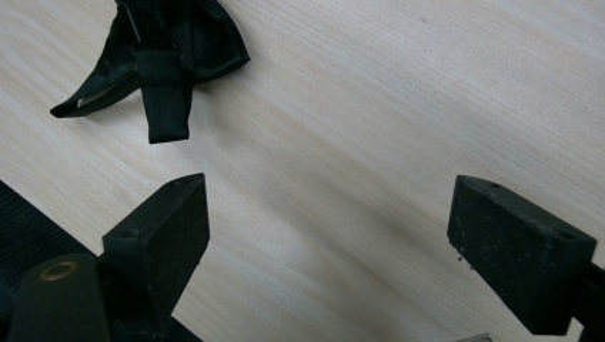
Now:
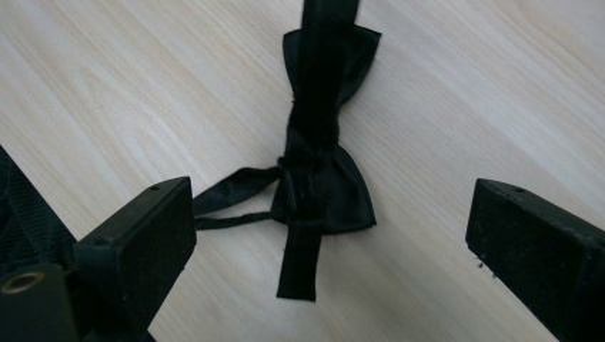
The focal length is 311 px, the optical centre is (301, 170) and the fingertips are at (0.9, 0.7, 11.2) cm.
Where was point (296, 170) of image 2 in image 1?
[137, 4]
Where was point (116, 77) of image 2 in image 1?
out of view
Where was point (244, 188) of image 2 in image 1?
[120, 63]
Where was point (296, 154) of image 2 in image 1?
out of view
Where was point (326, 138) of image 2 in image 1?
out of view
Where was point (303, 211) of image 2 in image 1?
[148, 40]
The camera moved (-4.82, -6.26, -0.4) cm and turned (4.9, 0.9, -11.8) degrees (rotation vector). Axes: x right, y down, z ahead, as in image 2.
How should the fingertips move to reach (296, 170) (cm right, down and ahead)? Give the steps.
Same point in image 1: (137, 4)
Lens distortion: small
Corrected for the turn = (137, 4) rotated by (-4.9, -0.9, 11.8) degrees = (172, 7)
Parallax in y = 7 - 170 = -163 px
Pixels from centre = 7 - 170 = -163 px
Depth = (focal length * move down - pixels from centre * move ahead) / parallax = (311 * (-6.26) - (-163) * (-0.4)) / (-163) = (-1946.86 - 65.2) / (-163) = -2012.06 / (-163) = 12.3 cm
Right of the camera = (x - centre x) * depth / focal length = (296 - 301) * 12.3 / 311 = -0.2 cm
Down from the camera = (y - centre y) * depth / focal length = (170 - 170) * 12.3 / 311 = 0.0 cm
Offset = (right, down, depth) - fingertips = (-0.2, 0.0, 12.3) - (0.9, 0.7, 11.2) = (-1.1, -0.7, 1.1) cm
Would the fingertips close on that exact spot? maybe
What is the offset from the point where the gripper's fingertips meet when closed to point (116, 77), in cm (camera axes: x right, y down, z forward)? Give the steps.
Same point in image 1: out of view, so can't triangulate
Depth by eye ~ 17.3 cm
Right of the camera = (x - centre x) * depth / focal length = (116 - 301) * 17.3 / 311 = -10.3 cm
Down from the camera = (y - centre y) * depth / focal length = (77 - 170) * 17.3 / 311 = -5.2 cm
Offset = (right, down, depth) - fingertips = (-10.3, -5.2, 17.3) - (0.9, 0.7, 11.2) = (-11.2, -5.9, 6.1) cm
Would the fingertips close on that exact spot? no
